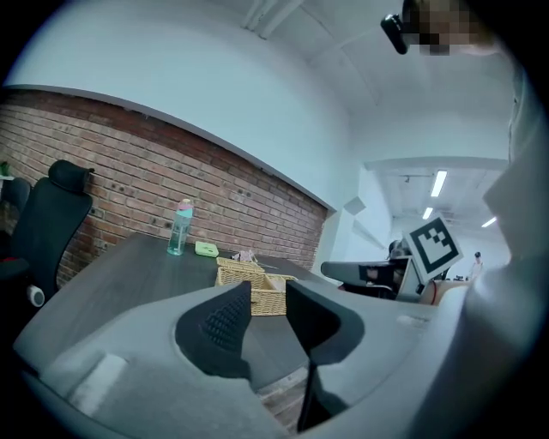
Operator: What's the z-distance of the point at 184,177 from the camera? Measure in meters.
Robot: 0.693
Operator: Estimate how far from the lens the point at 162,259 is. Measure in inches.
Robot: 17.1
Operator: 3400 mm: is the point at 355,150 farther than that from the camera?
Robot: No
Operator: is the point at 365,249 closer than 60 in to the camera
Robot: No
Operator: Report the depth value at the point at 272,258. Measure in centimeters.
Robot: 109.2
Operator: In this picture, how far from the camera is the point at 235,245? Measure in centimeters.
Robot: 93.6
